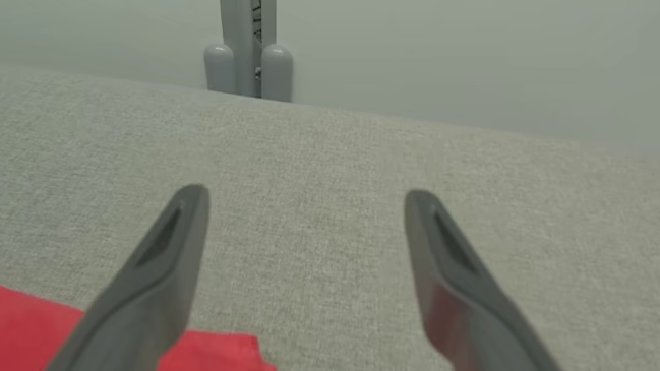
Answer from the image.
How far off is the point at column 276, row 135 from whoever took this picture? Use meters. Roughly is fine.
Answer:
0.29 m
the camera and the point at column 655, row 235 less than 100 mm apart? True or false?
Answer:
false
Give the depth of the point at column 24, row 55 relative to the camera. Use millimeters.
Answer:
646 mm
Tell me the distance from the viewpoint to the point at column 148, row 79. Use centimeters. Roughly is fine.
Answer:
64 cm
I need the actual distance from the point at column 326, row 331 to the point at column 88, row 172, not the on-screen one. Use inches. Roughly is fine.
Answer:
6 in
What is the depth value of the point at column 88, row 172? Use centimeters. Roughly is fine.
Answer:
25 cm
